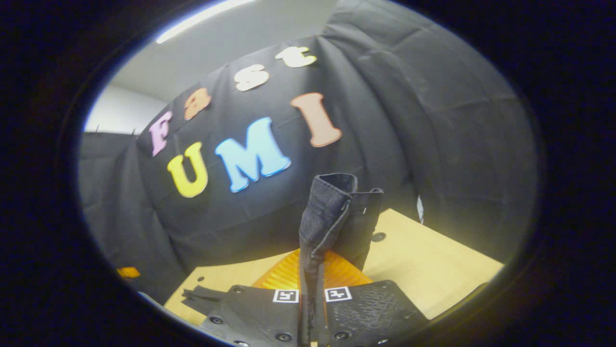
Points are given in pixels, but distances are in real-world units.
**What is the Euclidean distance between pixel (235, 213) and pixel (391, 111)? Round it.**
As the crow flies, pixel (235, 213) to pixel (391, 111) is 102 centimeters.

**Estimate the camera's range to pixel (235, 213). Round it.**
The distance from the camera to pixel (235, 213) is 77 centimeters.

**Say the depth of pixel (200, 82). Round it.**
Pixel (200, 82) sits 79 centimeters from the camera.

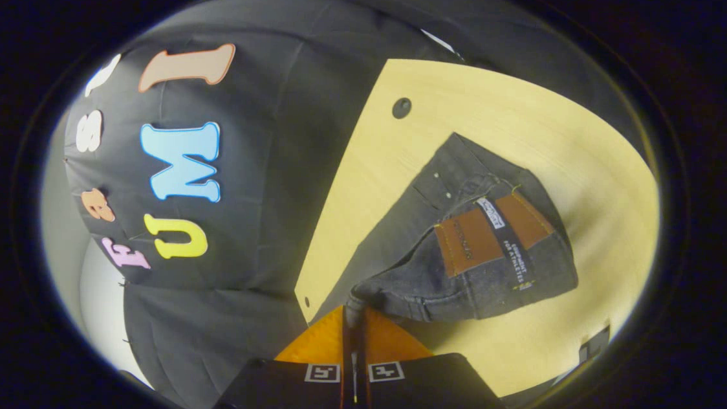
**What is the Euclidean distance between pixel (471, 165) and pixel (262, 284)? Round it.**
As the crow flies, pixel (471, 165) to pixel (262, 284) is 154 centimeters.

**Estimate the camera's range to pixel (382, 187). Round it.**
The distance from the camera to pixel (382, 187) is 47 centimeters.

**Say the depth of pixel (471, 165). Round it.**
Pixel (471, 165) sits 27 centimeters from the camera.

